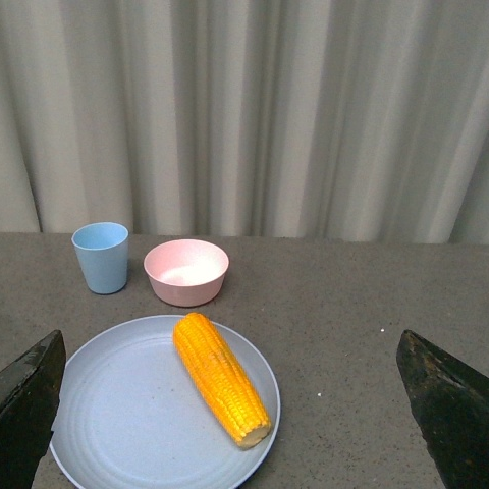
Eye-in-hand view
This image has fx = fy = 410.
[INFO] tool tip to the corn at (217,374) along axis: 8 inches
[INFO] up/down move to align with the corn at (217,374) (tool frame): 9 inches down
